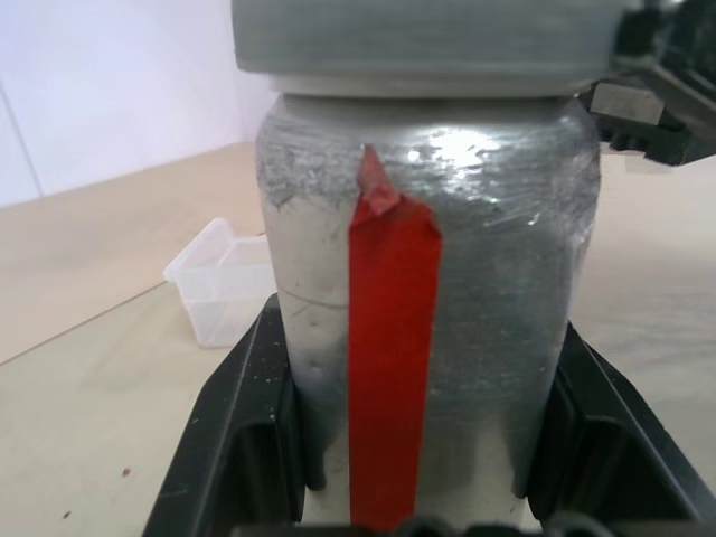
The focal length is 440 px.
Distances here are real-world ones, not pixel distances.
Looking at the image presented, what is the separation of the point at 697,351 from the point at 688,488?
17.9 centimetres

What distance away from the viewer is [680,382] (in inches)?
7.10

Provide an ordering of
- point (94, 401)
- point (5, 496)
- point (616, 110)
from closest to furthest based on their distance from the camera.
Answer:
point (616, 110)
point (5, 496)
point (94, 401)

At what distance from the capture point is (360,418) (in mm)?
60

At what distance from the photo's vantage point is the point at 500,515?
7.0 centimetres

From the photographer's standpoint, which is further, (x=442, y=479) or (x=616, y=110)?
(x=616, y=110)

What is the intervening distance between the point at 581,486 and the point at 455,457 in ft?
0.062

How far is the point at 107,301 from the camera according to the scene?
287mm

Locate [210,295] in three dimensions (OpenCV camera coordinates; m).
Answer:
(-0.076, 0.013, 0.226)

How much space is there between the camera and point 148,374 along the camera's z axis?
0.217 meters

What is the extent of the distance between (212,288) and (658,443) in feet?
0.666

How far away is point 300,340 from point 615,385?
1.83 inches

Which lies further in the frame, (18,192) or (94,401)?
(18,192)

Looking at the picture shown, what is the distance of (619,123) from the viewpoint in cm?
10.9

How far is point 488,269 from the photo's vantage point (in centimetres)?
5.4

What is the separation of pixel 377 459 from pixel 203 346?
0.644 ft

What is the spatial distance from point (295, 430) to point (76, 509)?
130 mm

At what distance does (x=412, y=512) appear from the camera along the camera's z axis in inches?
2.63

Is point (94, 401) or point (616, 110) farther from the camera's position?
point (94, 401)

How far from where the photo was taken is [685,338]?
0.675 feet

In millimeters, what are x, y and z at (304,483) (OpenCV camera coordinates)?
(-9, 35, 71)

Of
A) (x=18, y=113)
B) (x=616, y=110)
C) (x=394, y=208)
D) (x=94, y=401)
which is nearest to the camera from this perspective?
(x=394, y=208)

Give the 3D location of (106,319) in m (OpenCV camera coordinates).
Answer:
(-0.154, 0.030, 0.268)
